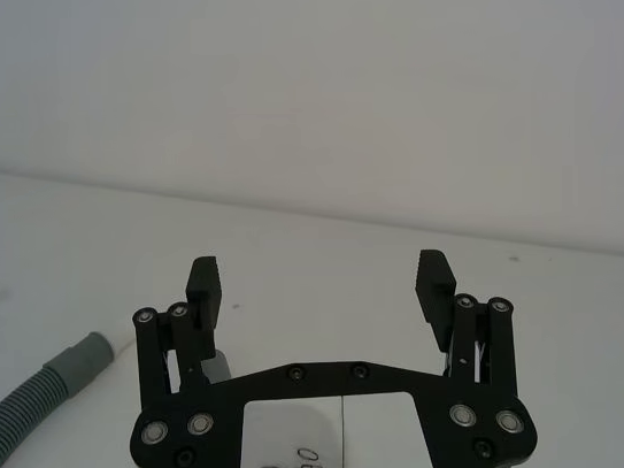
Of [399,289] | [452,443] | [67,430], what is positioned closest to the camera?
[452,443]

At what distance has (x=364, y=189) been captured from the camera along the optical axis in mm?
464

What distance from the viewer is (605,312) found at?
38.1 cm

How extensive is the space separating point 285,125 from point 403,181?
0.13m

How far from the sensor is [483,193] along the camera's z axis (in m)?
0.44

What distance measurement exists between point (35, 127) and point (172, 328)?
46.0 centimetres

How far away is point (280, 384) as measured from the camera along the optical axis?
0.12 metres

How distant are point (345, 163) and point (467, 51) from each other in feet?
0.49

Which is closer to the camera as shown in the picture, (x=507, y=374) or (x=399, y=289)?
(x=507, y=374)

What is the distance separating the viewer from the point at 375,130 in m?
0.43

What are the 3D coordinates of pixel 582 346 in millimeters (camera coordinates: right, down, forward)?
(205, 85, 346)

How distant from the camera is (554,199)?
431 mm

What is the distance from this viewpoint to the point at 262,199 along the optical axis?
493mm

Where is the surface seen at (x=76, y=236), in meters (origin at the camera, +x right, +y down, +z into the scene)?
(-0.227, 0.002, 0.428)

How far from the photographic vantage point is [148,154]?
1.596ft

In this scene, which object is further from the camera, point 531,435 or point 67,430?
point 67,430

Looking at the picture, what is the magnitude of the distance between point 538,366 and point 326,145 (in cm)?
26.2

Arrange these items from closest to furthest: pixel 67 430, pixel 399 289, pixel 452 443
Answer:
pixel 452 443, pixel 67 430, pixel 399 289

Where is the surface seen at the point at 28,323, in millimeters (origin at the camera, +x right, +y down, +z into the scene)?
(-214, 68, 335)

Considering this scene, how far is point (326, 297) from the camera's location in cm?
38.2

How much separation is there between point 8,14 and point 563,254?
590 millimetres

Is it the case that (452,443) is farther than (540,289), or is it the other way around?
(540,289)

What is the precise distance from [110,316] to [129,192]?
19.5 cm
